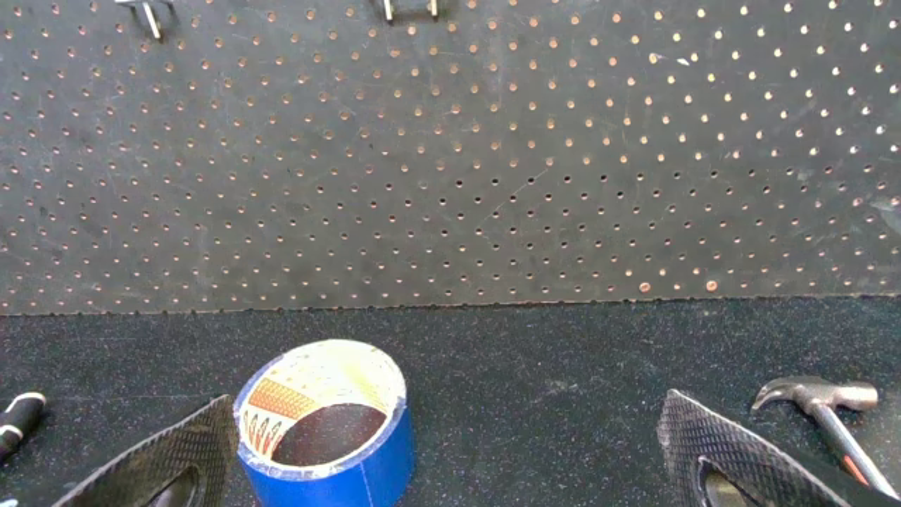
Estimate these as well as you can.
### Does the distance from the fingertips to the blue tape roll at (363, 479), in a straight line, come to more than 320 mm?
no

### In the wrist camera image, does the blue tape roll at (363, 479) need to be moved right or left to be at the hammer at (814, 393)?
right

### To drag the blue tape roll at (363, 479) across to the hammer at (814, 393), does it go up or down in the image?
up

